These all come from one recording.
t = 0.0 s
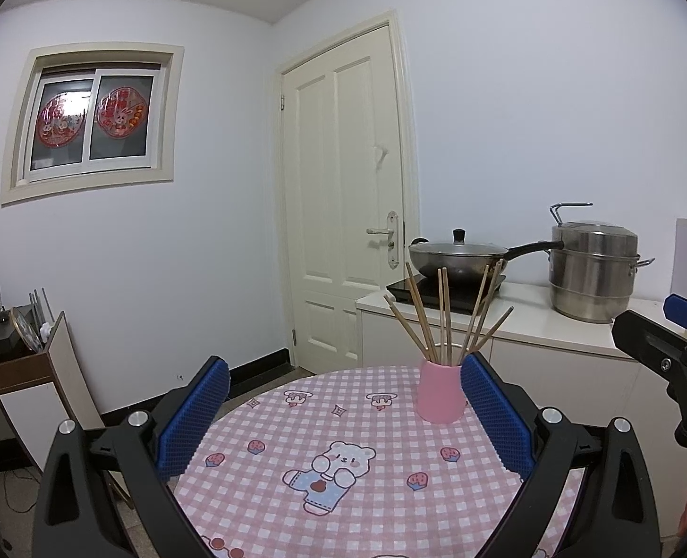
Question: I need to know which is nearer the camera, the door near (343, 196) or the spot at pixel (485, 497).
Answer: the spot at pixel (485, 497)

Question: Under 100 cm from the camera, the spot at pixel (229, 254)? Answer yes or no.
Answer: no

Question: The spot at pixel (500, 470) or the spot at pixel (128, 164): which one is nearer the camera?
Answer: the spot at pixel (500, 470)

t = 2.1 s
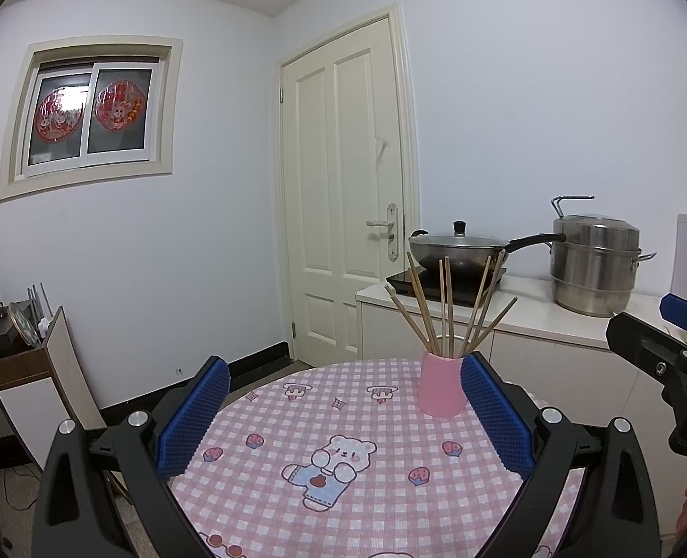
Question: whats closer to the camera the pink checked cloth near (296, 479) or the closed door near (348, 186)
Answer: the pink checked cloth

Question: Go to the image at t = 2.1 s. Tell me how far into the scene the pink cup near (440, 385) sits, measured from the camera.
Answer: roughly 38.1 cm

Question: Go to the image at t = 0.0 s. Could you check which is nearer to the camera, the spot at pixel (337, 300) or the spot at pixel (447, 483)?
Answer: the spot at pixel (447, 483)

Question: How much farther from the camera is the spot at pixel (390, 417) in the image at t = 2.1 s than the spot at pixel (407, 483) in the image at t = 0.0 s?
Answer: 11.8 cm

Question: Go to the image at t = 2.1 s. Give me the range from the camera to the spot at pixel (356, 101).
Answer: roughly 123.1 cm

